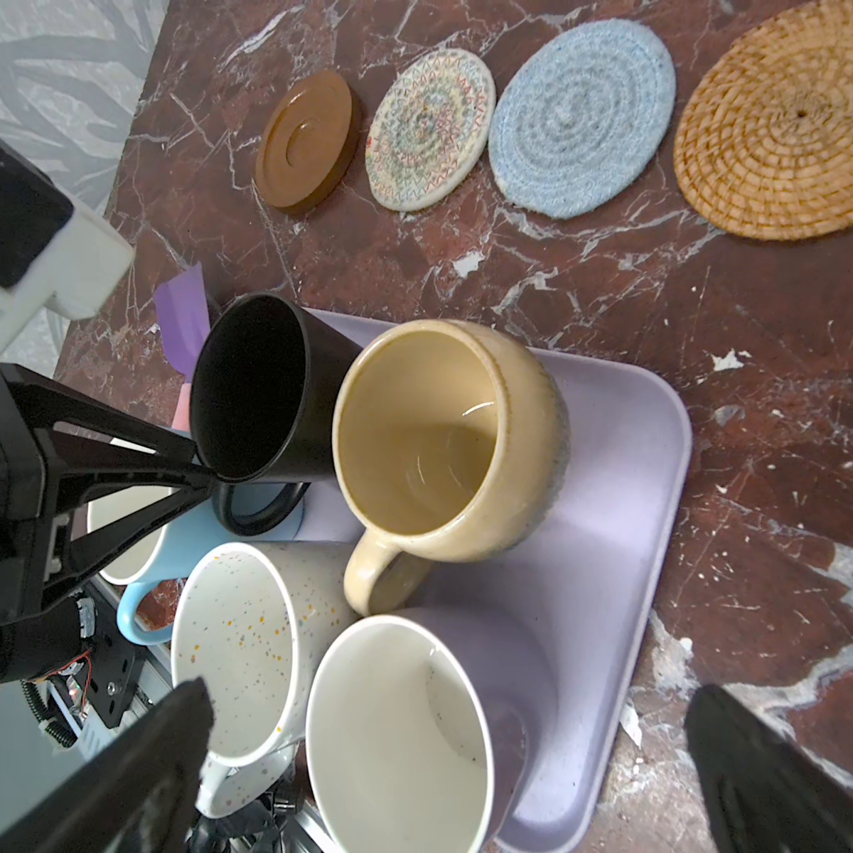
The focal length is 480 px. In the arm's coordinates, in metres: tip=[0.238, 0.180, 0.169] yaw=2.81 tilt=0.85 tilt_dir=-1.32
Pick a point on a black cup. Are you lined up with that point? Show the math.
Black cup: at (276, 360)
Where the gripper would land if it went straight down: (613, 607)
Gap right in the image ≈ -0.157 m
Gap up in the image ≈ 0.122 m
Image right, in the arm's axes = (cos(yaw), sin(yaw)) = (cos(2.81), sin(2.81)) = (-0.946, 0.326)
Image up, in the arm's axes = (-sin(yaw), cos(yaw)) = (-0.326, -0.946)
Move = gap right · image right + gap up · image up = -0.157 · (-0.946, 0.326) + 0.122 · (-0.326, -0.946) = (0.109, -0.167) m
Goal = tip + move = (0.238, 0.180) + (0.109, -0.167) = (0.347, 0.013) m
Length of the move = √(0.109² + (-0.167)²) = 0.199 m
Lined up (within 0.02 m)? 0.199 ≥ 0.02, so no
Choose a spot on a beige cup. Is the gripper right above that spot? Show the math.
Beige cup: at (452, 416)
Where the gripper would land if it went straight down: (613, 607)
Gap right in the image ≈ -0.071 m
Gap up in the image ≈ 0.091 m
Image right, in the arm's axes = (cos(yaw), sin(yaw)) = (cos(2.81), sin(2.81)) = (-0.946, 0.326)
Image up, in the arm's axes = (-sin(yaw), cos(yaw)) = (-0.326, -0.946)
Move = gap right · image right + gap up · image up = -0.071 · (-0.946, 0.326) + 0.091 · (-0.326, -0.946) = (0.037, -0.109) m
Goal = tip + move = (0.238, 0.180) + (0.037, -0.109) = (0.275, 0.071) m
Length of the move = √(0.037² + (-0.109)²) = 0.115 m
Lined up (within 0.02 m)? 0.115 ≥ 0.02, so no
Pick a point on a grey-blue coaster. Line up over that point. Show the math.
Grey-blue coaster: at (584, 108)
Where the gripper would land if it went straight down: (613, 607)
Gap right in the image ≈ 0.005 m (measured parallel to the ground, though from here the point appears left of the landing spot)
Gap up in the image ≈ 0.252 m
Image right, in the arm's axes = (cos(yaw), sin(yaw)) = (cos(2.81), sin(2.81)) = (-0.946, 0.326)
Image up, in the arm's axes = (-sin(yaw), cos(yaw)) = (-0.326, -0.946)
Move = gap right · image right + gap up · image up = 0.005 · (-0.946, 0.326) + 0.252 · (-0.326, -0.946) = (-0.087, -0.237) m
Goal = tip + move = (0.238, 0.180) + (-0.087, -0.237) = (0.151, -0.057) m
Length of the move = √((-0.087)² + (-0.237)²) = 0.252 m
Lined up already (within 0.02 m)? 0.252 ≥ 0.02, so no
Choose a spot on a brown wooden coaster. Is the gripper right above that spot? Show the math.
Brown wooden coaster: at (826, 114)
Where the gripper would land if it went straight down: (613, 607)
Gap right in the image ≈ 0.106 m
Gap up in the image ≈ 0.201 m
Image right, in the arm's axes = (cos(yaw), sin(yaw)) = (cos(2.81), sin(2.81)) = (-0.946, 0.326)
Image up, in the arm's axes = (-sin(yaw), cos(yaw)) = (-0.326, -0.946)
Move = gap right · image right + gap up · image up = 0.106 · (-0.946, 0.326) + 0.201 · (-0.326, -0.946) = (-0.166, -0.156) m
Goal = tip + move = (0.238, 0.180) + (-0.166, -0.156) = (0.072, 0.024) m
Length of the move = √((-0.166)² + (-0.156)²) = 0.228 m
Lined up (within 0.02 m)? 0.228 ≥ 0.02, so no
